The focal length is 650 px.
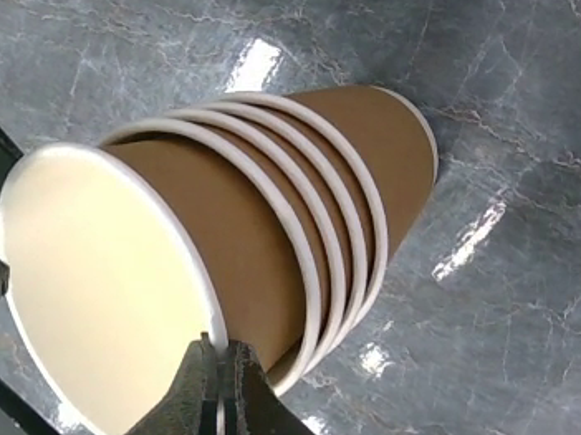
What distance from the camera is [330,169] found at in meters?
0.178

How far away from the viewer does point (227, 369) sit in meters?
0.129

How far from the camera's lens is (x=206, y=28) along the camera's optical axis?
303 mm

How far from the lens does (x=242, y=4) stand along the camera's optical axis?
29.3 centimetres

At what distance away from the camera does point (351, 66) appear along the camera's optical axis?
28.3cm

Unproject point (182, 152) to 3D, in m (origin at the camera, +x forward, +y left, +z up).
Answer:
(0.161, 0.027, 0.016)

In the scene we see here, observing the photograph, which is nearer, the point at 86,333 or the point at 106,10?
the point at 86,333

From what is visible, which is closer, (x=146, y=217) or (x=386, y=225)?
(x=146, y=217)

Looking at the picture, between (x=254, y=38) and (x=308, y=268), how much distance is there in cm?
16.5

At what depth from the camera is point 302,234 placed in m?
0.161

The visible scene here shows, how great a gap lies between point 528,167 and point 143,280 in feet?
0.544

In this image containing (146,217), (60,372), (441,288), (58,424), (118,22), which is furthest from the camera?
(58,424)

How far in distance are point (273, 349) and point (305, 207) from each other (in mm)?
37

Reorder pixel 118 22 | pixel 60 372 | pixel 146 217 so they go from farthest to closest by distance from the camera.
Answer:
1. pixel 118 22
2. pixel 60 372
3. pixel 146 217

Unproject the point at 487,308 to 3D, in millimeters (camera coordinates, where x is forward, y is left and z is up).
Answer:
(290, -86, -40)

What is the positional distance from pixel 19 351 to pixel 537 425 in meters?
0.325

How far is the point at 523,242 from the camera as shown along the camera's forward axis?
0.277 metres

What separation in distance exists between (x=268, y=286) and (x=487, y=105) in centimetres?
15.1

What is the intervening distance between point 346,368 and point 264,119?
183 millimetres

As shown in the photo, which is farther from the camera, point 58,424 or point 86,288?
point 58,424

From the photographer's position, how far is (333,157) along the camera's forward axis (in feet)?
0.616

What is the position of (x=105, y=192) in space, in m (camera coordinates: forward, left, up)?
(0.156, 0.045, 0.006)

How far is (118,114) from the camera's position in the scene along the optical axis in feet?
1.103
